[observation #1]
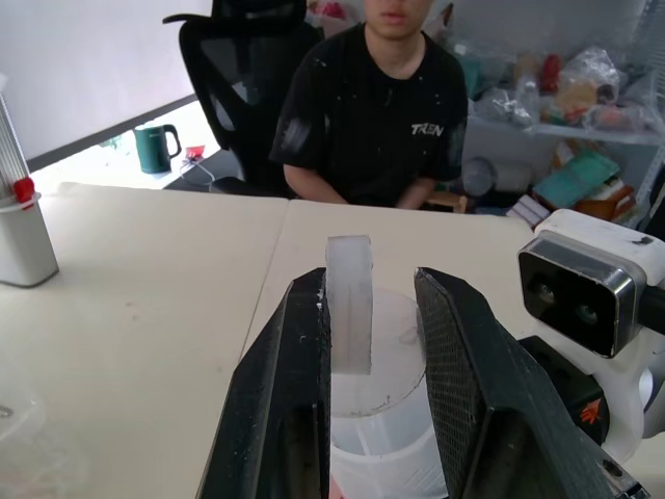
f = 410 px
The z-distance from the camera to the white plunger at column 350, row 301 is 9 cm.
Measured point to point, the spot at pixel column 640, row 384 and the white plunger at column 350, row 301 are 15 cm apart.
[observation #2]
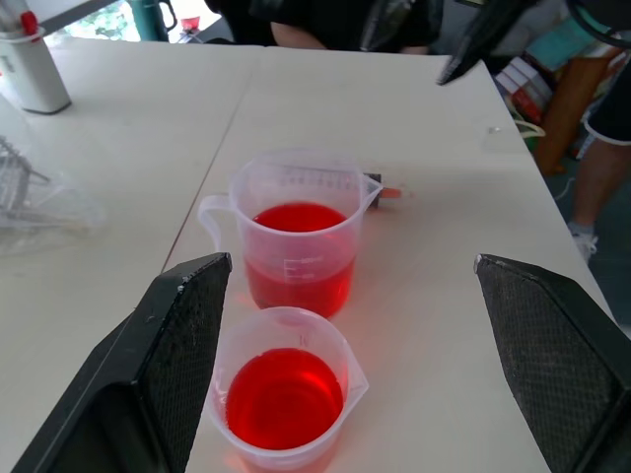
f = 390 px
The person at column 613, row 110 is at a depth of 95 cm.
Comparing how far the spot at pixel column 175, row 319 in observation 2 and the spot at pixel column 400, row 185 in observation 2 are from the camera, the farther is the spot at pixel column 400, row 185 in observation 2.
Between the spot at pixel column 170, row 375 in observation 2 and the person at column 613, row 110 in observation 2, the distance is 122 cm.
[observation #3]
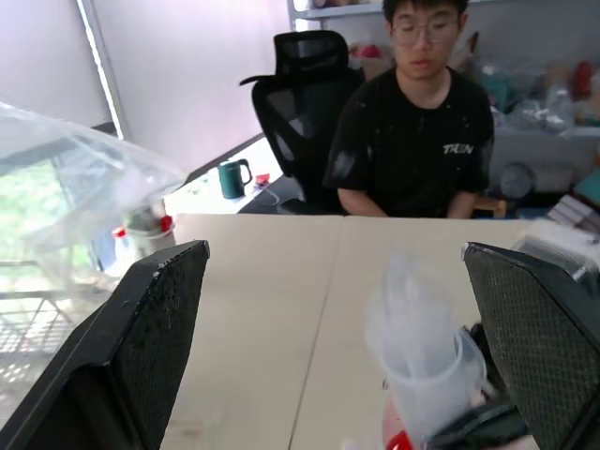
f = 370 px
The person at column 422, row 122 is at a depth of 91 cm.
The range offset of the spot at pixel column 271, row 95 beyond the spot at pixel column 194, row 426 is 82 cm.
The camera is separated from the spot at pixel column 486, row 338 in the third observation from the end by 7 cm.
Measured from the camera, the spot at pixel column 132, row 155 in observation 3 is 29 cm away.
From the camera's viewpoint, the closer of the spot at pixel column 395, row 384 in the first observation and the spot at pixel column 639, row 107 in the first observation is the spot at pixel column 395, row 384 in the first observation.
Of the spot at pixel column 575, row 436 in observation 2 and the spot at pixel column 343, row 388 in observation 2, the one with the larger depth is the spot at pixel column 343, row 388 in observation 2.
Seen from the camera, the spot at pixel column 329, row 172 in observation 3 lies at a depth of 101 cm.
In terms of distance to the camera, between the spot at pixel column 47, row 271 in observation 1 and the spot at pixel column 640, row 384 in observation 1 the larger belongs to the spot at pixel column 47, row 271 in observation 1.
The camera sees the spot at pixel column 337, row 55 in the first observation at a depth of 84 cm.
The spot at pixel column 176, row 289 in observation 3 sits 8 cm from the camera.
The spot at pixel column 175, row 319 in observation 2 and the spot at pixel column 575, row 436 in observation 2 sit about 7 cm from each other.
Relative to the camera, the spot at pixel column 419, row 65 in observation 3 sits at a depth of 84 cm.
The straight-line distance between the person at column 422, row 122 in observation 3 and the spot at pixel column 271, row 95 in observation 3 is 50 cm.
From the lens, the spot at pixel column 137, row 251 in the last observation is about 54 cm away.
